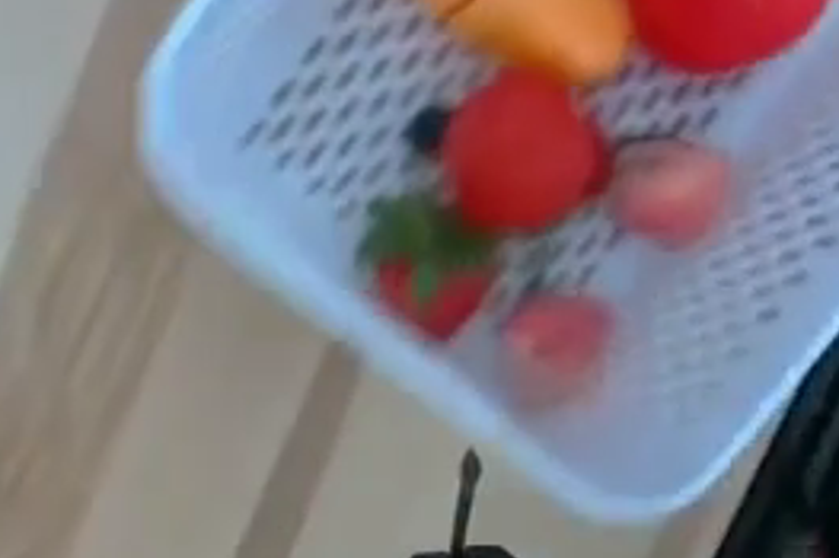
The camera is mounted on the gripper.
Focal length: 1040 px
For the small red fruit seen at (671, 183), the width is 31 mm.
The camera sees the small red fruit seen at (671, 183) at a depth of 276 mm.
